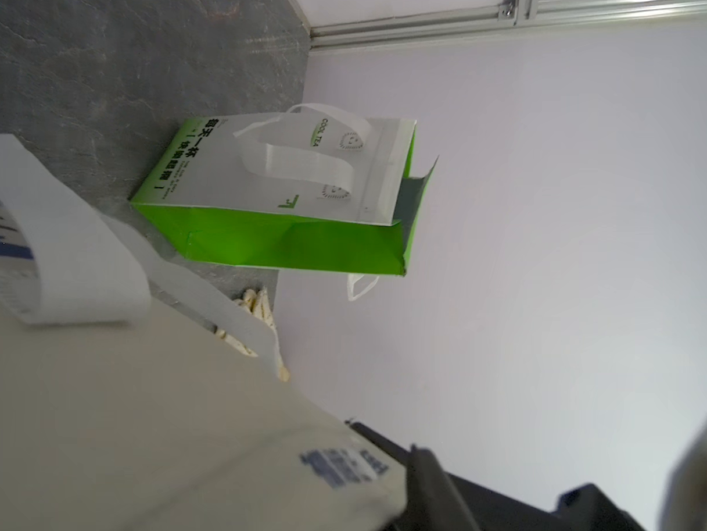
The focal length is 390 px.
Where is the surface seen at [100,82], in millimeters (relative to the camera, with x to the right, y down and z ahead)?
(-233, -157, 348)

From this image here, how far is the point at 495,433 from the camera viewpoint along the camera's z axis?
0.647 meters

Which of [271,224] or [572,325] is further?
[572,325]

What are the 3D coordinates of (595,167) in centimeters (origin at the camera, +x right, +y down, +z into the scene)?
(38.6, -14.8, 63.6)

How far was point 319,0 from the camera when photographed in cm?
69.1

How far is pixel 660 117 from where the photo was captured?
61.6 centimetres

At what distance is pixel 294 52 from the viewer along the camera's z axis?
68.7 centimetres

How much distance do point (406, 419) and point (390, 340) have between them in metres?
0.127

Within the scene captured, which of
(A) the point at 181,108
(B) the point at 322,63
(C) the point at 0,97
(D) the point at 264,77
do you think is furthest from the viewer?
(B) the point at 322,63

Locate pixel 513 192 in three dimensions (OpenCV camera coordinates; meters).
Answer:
(0.268, -0.115, 0.666)

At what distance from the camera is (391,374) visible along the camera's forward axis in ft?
2.286

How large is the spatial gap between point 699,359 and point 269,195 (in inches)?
25.53

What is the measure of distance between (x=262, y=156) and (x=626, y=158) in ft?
1.955

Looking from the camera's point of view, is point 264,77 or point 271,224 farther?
point 264,77

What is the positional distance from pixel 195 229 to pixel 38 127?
0.147 m

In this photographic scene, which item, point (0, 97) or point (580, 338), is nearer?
point (0, 97)

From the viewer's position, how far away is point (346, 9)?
0.708 m

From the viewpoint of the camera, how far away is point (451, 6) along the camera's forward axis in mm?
680

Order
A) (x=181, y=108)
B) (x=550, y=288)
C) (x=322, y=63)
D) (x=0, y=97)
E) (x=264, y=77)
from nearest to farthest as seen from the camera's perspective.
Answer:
(x=0, y=97) < (x=181, y=108) < (x=264, y=77) < (x=550, y=288) < (x=322, y=63)

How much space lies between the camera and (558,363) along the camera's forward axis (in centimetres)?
63.1

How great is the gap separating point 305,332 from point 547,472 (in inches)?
17.55

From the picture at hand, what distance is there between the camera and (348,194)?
32.3 cm

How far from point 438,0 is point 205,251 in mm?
569
